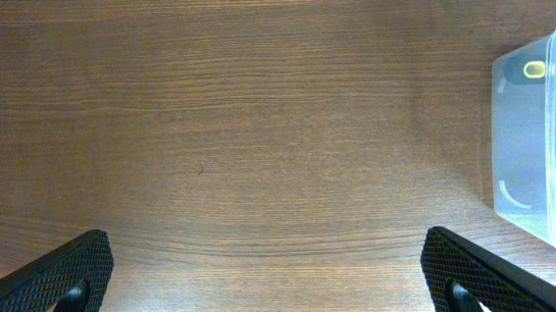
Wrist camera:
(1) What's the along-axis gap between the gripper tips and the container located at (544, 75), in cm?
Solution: 16.9 cm
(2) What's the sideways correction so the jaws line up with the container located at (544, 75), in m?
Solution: Right 0.207 m
